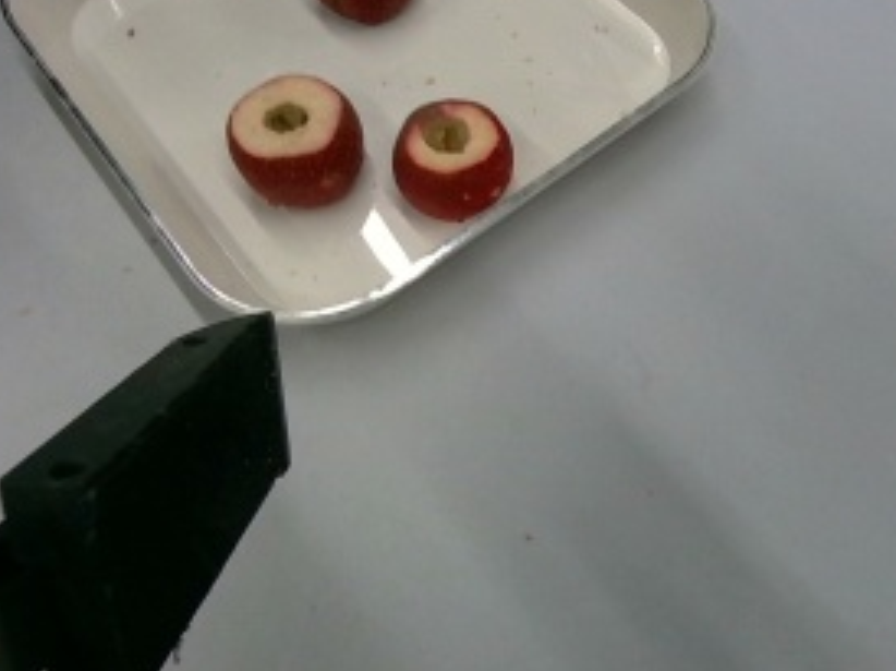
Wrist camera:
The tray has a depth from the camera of 8.1 inches.
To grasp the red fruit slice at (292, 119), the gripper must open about 1.2 inches.
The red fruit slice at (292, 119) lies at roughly 6.8 inches from the camera.
